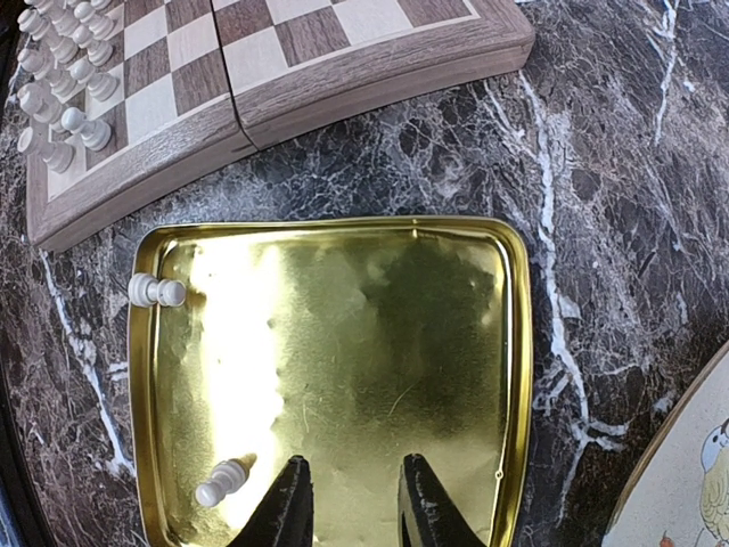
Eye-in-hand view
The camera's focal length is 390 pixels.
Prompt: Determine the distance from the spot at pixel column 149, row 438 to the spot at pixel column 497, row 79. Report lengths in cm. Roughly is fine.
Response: 25 centimetres

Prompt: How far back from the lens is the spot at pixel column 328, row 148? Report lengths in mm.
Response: 176 millimetres

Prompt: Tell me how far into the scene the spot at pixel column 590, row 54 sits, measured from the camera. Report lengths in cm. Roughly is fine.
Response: 17 centimetres

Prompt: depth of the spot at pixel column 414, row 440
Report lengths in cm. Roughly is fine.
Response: 15 centimetres

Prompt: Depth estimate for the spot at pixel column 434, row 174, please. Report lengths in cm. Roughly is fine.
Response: 17 centimetres

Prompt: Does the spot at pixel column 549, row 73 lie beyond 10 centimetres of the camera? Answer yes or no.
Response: Yes

